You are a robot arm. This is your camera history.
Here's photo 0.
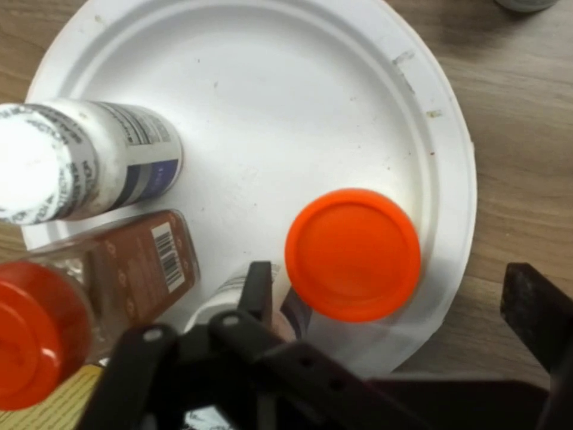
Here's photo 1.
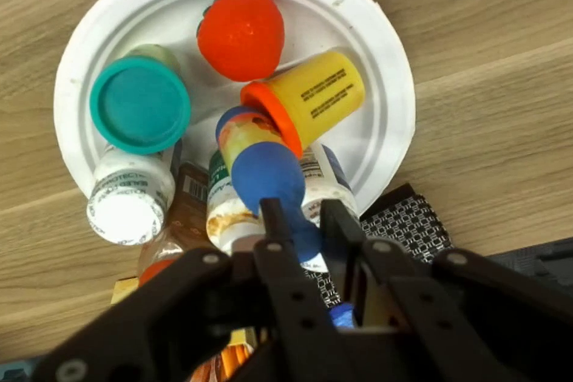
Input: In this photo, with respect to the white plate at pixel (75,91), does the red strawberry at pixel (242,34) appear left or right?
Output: right
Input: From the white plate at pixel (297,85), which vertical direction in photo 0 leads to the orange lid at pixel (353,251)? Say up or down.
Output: down
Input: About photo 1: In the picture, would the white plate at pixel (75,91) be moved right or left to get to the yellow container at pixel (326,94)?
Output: right
